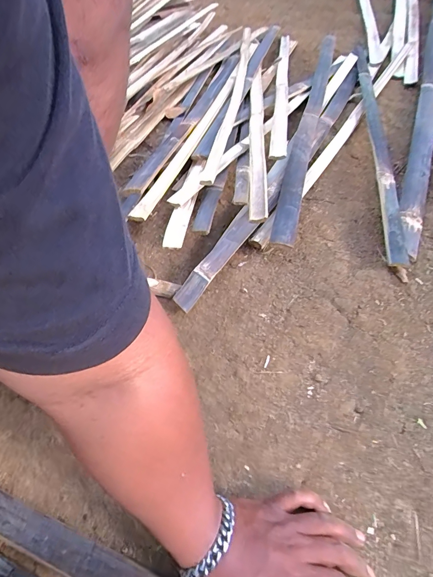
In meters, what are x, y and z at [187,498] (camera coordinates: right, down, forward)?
(-0.021, 0.157, 0.263)

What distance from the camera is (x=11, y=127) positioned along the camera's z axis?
0.116 metres

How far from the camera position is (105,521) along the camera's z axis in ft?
1.251

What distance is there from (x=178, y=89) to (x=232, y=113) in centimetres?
24.0

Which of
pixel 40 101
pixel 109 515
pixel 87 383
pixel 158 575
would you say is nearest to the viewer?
pixel 40 101

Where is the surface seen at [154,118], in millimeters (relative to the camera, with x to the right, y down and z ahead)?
(-145, -400, 828)

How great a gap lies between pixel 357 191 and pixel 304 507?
1.804ft

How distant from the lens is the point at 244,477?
39.1 centimetres

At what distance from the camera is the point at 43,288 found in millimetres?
144

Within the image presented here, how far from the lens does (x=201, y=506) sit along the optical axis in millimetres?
279

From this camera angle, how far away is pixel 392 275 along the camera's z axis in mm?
525

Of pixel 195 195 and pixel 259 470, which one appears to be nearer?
pixel 259 470

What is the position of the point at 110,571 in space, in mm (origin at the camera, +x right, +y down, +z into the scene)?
(-101, 270, 337)

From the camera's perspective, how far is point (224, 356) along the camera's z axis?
0.473 metres

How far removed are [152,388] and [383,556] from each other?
320 mm

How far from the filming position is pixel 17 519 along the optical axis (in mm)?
366

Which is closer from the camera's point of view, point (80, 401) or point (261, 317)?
point (80, 401)

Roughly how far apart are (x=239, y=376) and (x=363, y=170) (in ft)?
1.699

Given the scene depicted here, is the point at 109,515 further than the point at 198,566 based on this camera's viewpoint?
Yes

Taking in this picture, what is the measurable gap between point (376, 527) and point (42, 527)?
34.0 centimetres

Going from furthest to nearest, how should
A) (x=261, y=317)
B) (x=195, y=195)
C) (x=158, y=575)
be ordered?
1. (x=195, y=195)
2. (x=261, y=317)
3. (x=158, y=575)

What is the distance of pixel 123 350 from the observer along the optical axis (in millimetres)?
181

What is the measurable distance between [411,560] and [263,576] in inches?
6.24
